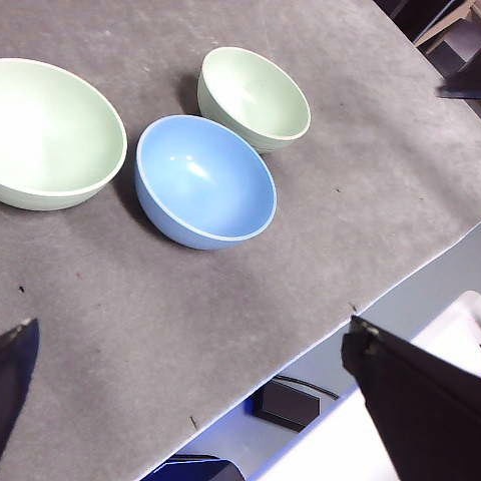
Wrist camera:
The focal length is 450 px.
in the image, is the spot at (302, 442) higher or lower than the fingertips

lower

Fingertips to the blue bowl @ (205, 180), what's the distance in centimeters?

34.3 centimeters

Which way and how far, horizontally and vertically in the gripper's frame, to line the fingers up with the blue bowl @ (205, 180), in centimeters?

right: 1.2 centimeters; down: 3.3 centimeters

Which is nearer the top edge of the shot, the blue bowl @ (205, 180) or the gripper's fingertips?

the blue bowl @ (205, 180)

